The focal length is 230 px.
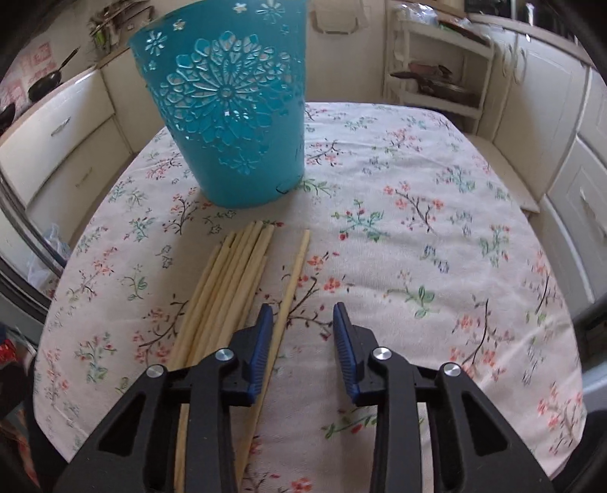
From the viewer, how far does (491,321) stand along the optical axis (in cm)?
11.1

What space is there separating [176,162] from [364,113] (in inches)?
10.35

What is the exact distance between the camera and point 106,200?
22.0 centimetres

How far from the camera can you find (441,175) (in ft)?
0.64

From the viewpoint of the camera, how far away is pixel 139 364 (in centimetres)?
11.3

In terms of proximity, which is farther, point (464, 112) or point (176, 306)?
point (464, 112)

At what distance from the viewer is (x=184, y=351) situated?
11.6 centimetres

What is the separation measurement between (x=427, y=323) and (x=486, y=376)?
0.06 metres

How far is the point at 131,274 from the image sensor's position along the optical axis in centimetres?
15.6

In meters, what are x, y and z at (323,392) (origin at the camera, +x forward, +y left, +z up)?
(0.104, -0.010, -0.071)

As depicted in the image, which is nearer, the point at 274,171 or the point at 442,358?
the point at 442,358

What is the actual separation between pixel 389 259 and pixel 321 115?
0.24m

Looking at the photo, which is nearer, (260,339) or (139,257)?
(260,339)

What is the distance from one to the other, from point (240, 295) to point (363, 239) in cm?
9.1

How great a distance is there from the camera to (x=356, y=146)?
0.23 meters

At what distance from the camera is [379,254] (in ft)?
0.49

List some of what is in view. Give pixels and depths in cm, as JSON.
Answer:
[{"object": "single chopstick", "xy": [292, 281], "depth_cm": 14.5}, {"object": "shelf rack", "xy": [436, 76], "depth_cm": 57.3}]

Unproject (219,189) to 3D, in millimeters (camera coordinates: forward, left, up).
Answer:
(171, 66, 51)
